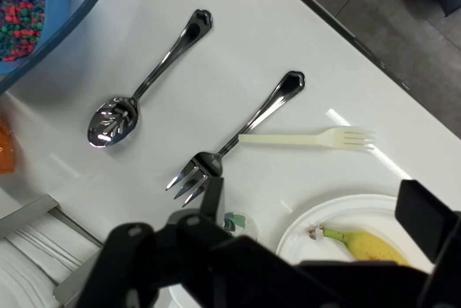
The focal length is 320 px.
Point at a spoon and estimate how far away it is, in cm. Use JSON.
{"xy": [117, 116], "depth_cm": 39.5}
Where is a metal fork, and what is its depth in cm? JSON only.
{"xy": [261, 115], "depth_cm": 36.9}
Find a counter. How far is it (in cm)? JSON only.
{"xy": [199, 97], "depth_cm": 38.2}
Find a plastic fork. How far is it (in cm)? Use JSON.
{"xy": [306, 139], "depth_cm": 37.0}
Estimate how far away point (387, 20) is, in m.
1.09
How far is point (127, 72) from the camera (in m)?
0.39
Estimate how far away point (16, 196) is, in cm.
50.0
